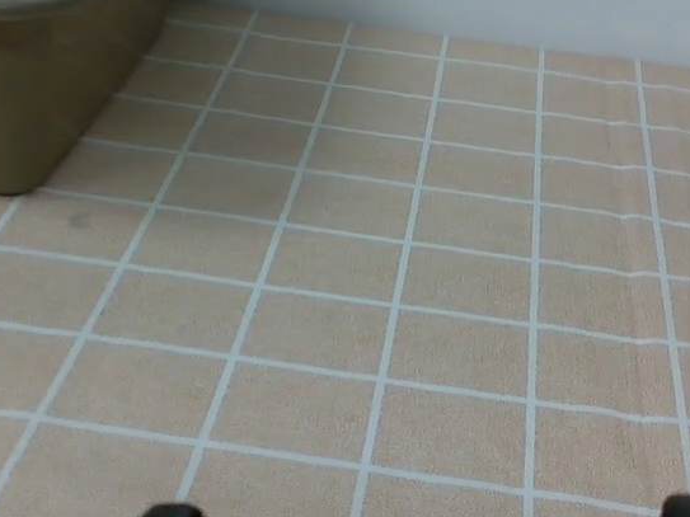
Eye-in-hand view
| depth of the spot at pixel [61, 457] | 33.3 cm |
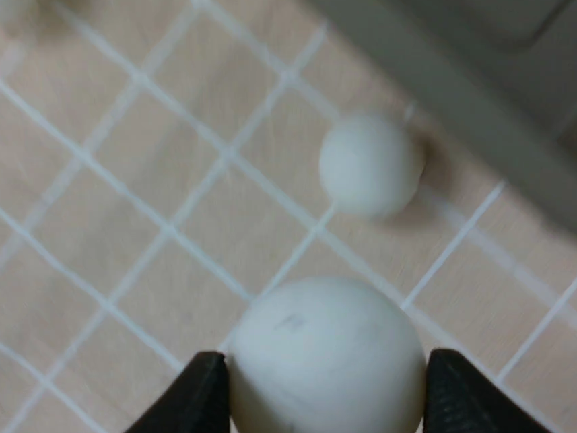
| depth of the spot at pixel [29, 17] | 26.7 cm |
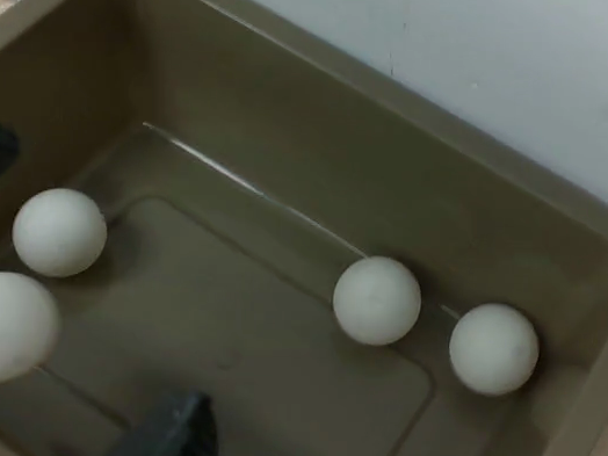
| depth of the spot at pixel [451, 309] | 51.6 cm |
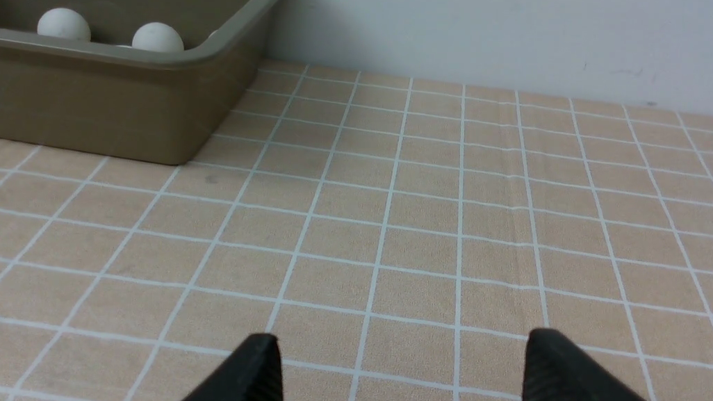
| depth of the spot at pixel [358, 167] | 45.9 cm |
